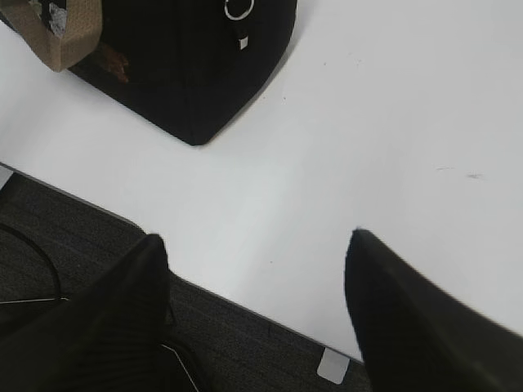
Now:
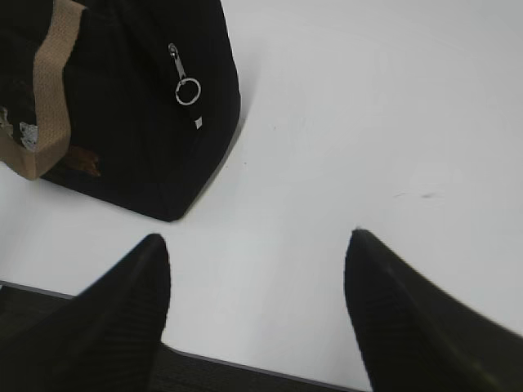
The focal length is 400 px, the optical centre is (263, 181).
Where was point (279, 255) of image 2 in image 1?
[300, 204]
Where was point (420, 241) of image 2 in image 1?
[452, 221]
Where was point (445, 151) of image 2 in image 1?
[507, 129]
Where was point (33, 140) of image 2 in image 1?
[62, 27]
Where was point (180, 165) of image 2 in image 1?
[214, 88]
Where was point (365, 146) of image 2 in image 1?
[420, 105]
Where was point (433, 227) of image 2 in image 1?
[470, 209]
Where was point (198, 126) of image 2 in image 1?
[241, 47]
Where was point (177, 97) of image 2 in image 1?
[226, 9]
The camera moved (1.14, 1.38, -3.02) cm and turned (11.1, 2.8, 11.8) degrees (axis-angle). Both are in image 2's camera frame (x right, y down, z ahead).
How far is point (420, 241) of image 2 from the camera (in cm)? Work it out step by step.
Match in image 1: (452, 221)
Lens distortion: small
Without the rotation = (452, 221) rotated by (-11.1, -2.8, -11.8) degrees = (446, 261)
Disparity in x = 446 - 420 = 26 px
Pixels from centre = 446 - 263 = 183 px
Depth = (focal length · move right - pixels from centre · move ahead) / disparity = (400 · 1.14 - 183 · (-3.02)) / 26 = (456 - (-552.66)) / 26 = 1008.66 / 26 = 38.8 cm
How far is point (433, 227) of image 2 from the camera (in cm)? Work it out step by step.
Match in image 1: (470, 209)
Lens distortion: small
Without the rotation = (470, 209) rotated by (-11.1, -2.8, -11.8) degrees = (459, 245)
Disparity in x = 459 - 433 = 26 px
Pixels from centre = 459 - 263 = 196 px
Depth = (focal length · move right - pixels from centre · move ahead) / disparity = (400 · 1.14 - 196 · (-3.02)) / 26 = (456 - (-591.92)) / 26 = 1047.92 / 26 = 40.3 cm
